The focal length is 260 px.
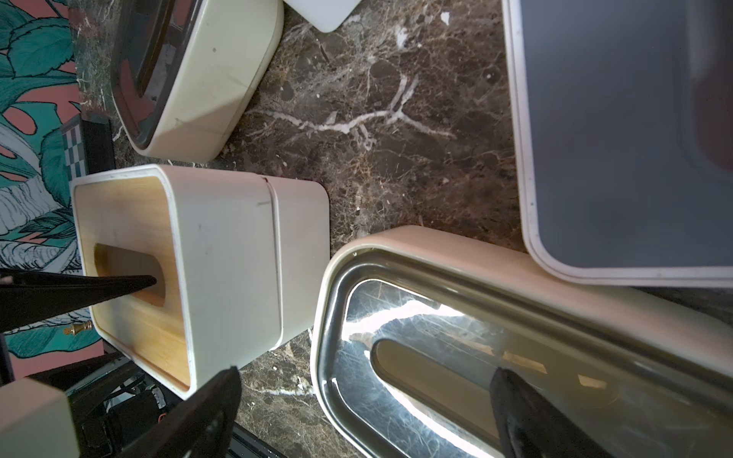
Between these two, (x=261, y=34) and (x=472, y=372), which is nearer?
(x=472, y=372)

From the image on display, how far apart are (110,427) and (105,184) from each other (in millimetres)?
425

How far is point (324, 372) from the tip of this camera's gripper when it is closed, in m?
0.068

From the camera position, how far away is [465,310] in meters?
0.112

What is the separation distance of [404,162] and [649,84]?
0.405 feet

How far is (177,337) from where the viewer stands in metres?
0.145

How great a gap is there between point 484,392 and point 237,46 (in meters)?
0.279

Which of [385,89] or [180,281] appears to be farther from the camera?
[385,89]

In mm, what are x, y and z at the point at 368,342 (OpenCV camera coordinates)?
(3, 54, 139)

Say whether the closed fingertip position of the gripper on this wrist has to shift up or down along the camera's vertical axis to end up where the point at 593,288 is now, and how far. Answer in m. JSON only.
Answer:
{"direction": "up", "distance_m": 0.031}

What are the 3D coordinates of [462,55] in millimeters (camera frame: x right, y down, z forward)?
(64, -107, 163)

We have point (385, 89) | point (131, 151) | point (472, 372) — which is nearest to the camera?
point (472, 372)

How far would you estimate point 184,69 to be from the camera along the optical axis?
0.664ft

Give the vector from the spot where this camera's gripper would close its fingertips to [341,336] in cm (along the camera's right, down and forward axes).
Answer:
(-1.3, 0.3, 5.1)

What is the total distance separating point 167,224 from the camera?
0.136 meters

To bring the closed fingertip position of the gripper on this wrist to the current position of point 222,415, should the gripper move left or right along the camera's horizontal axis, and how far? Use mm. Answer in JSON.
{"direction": "left", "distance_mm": 47}

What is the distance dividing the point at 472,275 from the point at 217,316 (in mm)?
134

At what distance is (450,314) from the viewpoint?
0.116 m

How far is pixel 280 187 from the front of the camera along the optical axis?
184mm

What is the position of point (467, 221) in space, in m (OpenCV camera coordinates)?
(0.070, -0.009, 0.173)

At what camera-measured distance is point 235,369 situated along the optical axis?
9.3 centimetres

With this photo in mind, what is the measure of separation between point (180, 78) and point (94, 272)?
0.542 feet

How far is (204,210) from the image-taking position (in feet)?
0.438

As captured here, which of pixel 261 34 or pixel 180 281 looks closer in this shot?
pixel 180 281

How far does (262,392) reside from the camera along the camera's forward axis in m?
0.307

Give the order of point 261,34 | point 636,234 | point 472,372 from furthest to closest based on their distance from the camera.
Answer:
1. point 261,34
2. point 472,372
3. point 636,234

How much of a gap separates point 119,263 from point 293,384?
0.623 ft
